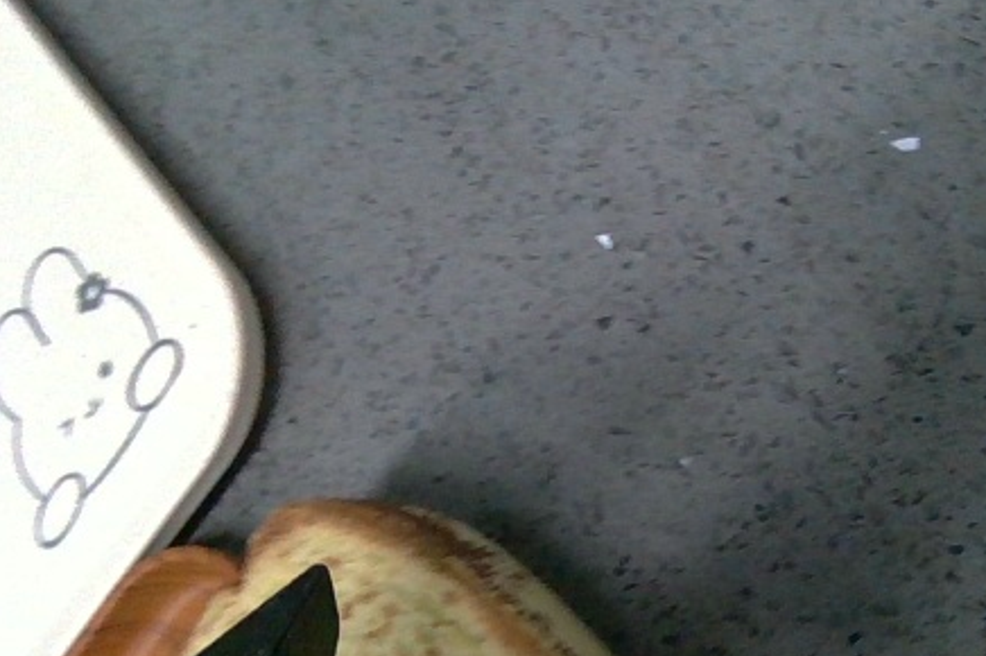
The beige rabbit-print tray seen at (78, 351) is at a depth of 0.240 meters.
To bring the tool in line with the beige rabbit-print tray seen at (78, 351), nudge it left.
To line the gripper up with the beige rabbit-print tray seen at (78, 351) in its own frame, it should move 0.153 meters left and 0.043 meters down.
